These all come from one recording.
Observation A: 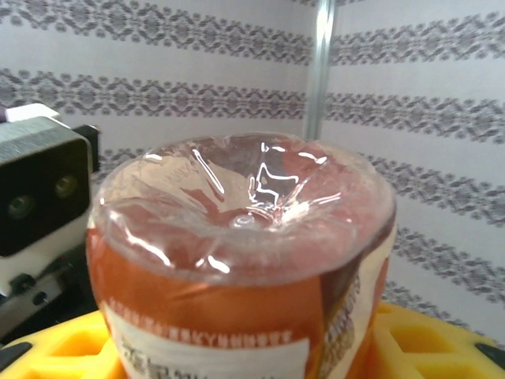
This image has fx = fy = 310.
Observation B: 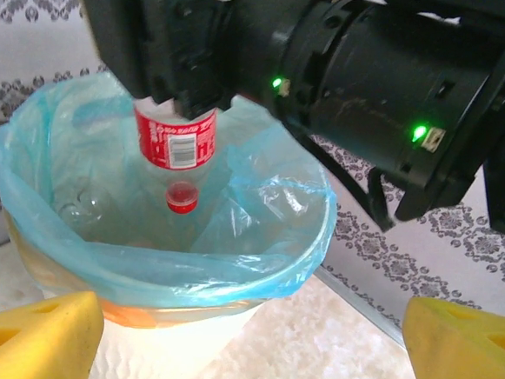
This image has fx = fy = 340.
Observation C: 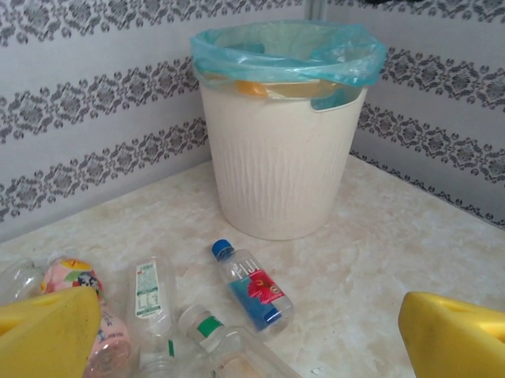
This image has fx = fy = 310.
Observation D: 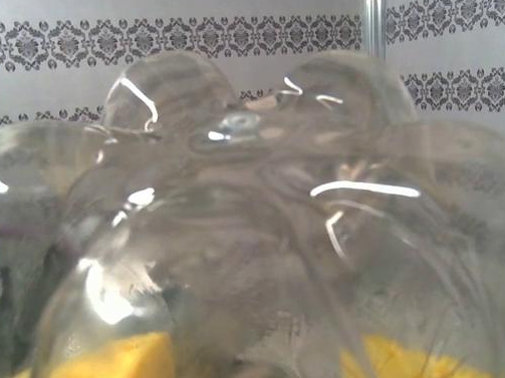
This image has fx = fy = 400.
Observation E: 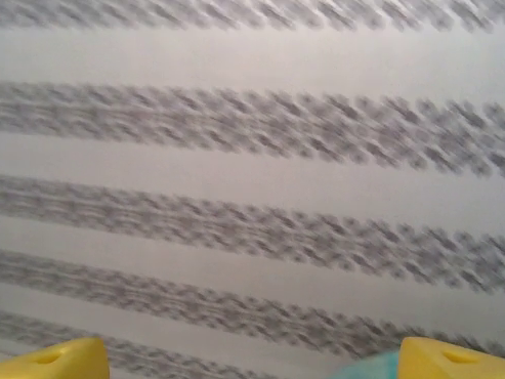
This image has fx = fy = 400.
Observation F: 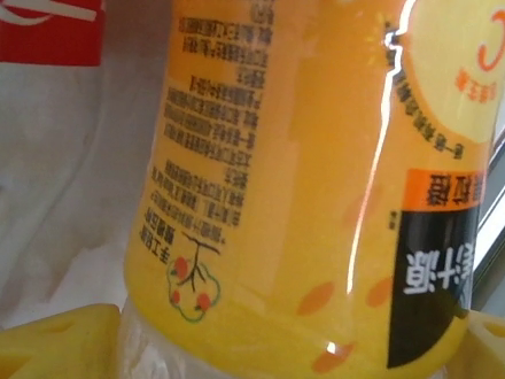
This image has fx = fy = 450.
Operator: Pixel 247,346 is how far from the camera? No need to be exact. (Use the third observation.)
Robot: 39 cm
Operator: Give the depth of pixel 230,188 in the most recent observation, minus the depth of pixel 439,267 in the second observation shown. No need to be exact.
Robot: -49 cm
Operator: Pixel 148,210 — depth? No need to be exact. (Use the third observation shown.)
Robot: 61 cm
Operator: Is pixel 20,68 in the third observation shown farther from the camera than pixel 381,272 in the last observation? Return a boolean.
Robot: true
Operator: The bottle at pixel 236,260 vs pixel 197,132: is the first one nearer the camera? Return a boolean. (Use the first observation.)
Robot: true
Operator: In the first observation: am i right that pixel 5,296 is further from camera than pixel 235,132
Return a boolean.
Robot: false
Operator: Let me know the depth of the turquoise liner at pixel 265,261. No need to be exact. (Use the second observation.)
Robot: 23 cm
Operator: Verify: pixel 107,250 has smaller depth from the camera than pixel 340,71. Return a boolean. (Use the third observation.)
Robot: false
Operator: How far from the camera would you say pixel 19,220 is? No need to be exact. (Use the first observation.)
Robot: 11 cm
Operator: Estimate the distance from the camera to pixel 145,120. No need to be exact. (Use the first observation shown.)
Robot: 62 cm
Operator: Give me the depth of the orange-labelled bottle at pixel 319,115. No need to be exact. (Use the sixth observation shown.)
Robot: 6 cm
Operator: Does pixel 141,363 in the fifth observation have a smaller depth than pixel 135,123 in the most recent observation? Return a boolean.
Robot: false
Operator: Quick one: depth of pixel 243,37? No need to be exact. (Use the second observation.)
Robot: 14 cm
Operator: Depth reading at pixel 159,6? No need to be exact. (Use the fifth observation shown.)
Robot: 44 cm
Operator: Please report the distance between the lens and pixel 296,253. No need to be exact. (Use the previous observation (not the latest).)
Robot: 50 cm
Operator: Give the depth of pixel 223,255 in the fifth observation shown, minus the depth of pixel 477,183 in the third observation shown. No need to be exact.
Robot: -9 cm
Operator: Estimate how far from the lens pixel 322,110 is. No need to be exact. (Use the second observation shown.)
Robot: 13 cm
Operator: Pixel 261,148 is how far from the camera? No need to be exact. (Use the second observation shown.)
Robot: 38 cm
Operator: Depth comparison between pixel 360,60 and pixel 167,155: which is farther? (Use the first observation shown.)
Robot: pixel 360,60
